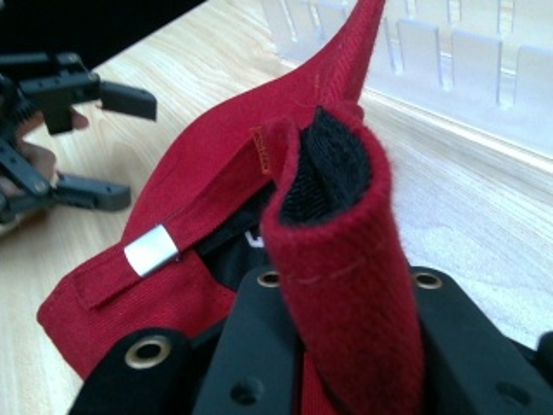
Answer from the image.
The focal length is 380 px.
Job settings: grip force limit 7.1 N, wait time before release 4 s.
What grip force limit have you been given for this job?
7.1 N
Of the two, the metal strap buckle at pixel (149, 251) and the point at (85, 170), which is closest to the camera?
The metal strap buckle at pixel (149, 251).
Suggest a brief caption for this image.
Gripper holding a red cap
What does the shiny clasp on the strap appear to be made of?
Silver-coloured metal
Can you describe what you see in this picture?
A red fabric item that looks like a cap, with a dark lining and a strap, is held up close by black gripper fingers above a light wood-look surface, with another black gripper at the left and a clear slotted plastic piece behind.
